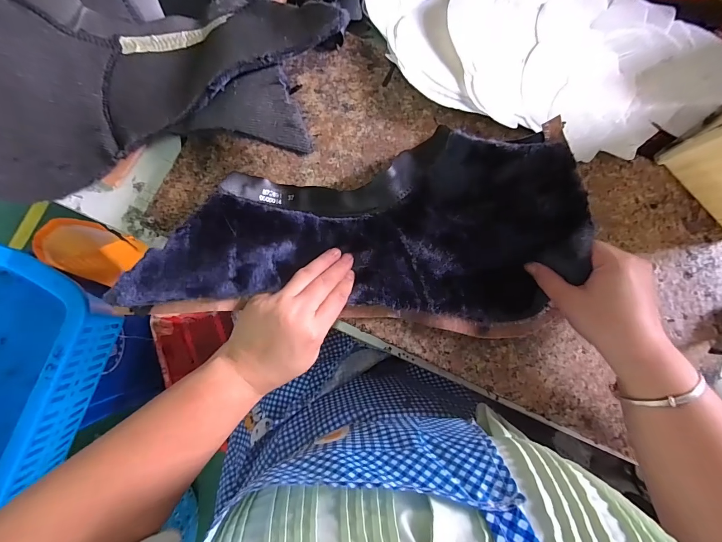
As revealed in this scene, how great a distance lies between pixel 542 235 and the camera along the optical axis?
11.99 inches

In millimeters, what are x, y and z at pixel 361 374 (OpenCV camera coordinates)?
(1, 135, 438)

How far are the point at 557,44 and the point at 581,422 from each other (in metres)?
0.410

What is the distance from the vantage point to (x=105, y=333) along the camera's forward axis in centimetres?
58.0

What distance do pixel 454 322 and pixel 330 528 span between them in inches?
7.61

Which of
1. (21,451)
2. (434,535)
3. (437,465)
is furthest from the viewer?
(21,451)

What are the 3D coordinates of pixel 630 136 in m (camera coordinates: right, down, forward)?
(0.288, -0.144, 0.355)

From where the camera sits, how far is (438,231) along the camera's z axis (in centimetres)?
32.3

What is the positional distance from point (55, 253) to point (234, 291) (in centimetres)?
63.8

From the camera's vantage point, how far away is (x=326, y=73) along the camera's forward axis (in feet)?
1.235

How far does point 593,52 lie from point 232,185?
1.425 ft

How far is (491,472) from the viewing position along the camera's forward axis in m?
0.203

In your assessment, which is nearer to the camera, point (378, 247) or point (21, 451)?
point (378, 247)

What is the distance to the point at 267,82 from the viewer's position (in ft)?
1.087

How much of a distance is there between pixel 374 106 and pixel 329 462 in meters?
0.344

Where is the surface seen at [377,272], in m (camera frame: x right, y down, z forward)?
(0.016, 0.002, 0.324)

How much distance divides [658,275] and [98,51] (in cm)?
63.7

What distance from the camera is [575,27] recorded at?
39.3 centimetres

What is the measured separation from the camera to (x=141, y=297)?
26.1 cm

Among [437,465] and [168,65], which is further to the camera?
[168,65]

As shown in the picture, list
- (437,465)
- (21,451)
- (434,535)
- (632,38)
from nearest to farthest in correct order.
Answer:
(434,535), (437,465), (632,38), (21,451)

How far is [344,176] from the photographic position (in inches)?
14.06

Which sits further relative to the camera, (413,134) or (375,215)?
(413,134)
